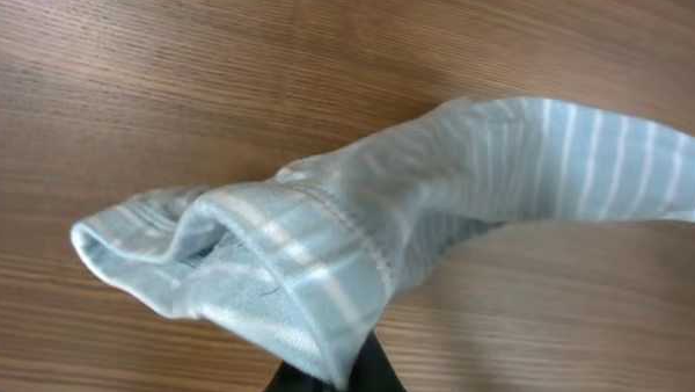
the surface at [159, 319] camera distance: 0.276 m
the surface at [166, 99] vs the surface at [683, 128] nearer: the surface at [166, 99]
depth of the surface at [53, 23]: 0.214 m
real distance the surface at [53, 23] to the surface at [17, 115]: 0.060 m
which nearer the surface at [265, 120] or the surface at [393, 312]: the surface at [265, 120]
